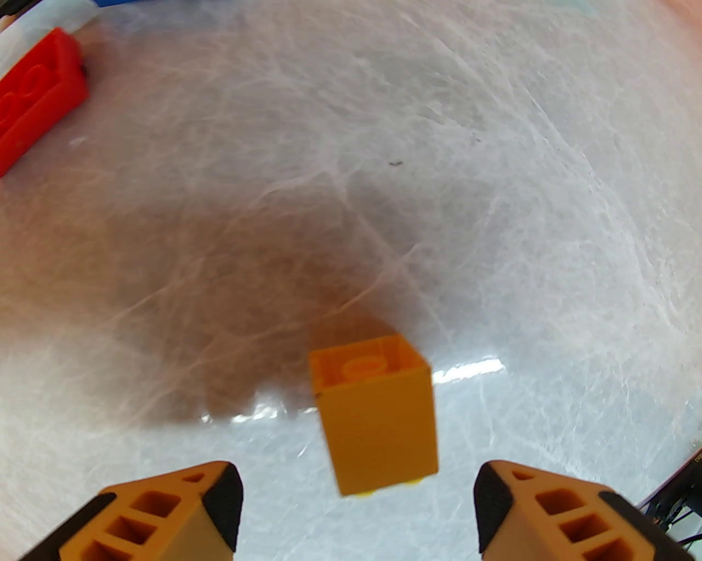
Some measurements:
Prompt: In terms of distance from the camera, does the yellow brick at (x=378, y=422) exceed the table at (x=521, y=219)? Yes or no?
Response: no

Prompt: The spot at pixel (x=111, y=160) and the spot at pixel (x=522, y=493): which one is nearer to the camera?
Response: the spot at pixel (x=522, y=493)

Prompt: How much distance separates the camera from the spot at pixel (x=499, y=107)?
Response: ~114 millimetres

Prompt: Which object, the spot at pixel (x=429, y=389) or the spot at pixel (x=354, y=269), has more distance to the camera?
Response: the spot at pixel (x=354, y=269)

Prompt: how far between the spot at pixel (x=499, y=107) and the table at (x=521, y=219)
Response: ~43 millimetres

